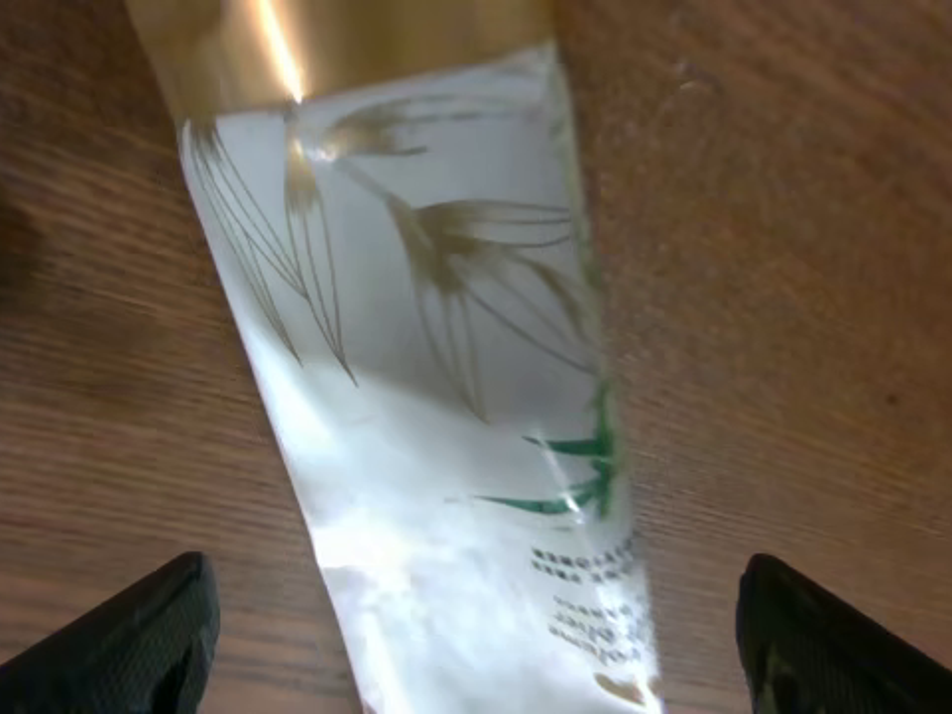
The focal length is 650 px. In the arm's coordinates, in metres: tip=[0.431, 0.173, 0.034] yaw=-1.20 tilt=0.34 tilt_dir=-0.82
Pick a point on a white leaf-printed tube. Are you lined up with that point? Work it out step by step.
White leaf-printed tube: pixel (369, 110)
Going straight down, the gripper lands at: (415, 487)
Offset right in the picture ≈ -0.007 m
Offset up in the picture ≈ 0.068 m
Picture right, in the arm's axes = (cos(yaw), sin(yaw)) = (cos(-1.20), sin(-1.20)) = (0.362, -0.932)
Picture up, in the arm's axes = (-sin(yaw), cos(yaw)) = (0.932, 0.362)
Move = offset right × picture right + offset up × picture up = -0.007 × (0.362, -0.932) + 0.068 × (0.932, 0.362) = (0.061, 0.031) m
Target = tip + move = (0.431, 0.173) + (0.061, 0.031) = (0.492, 0.204) m
Distance to move = √(0.061² + 0.031²) = 0.068 m
Lined up (within 0.02 m)? 0.068 ≥ 0.02, so no
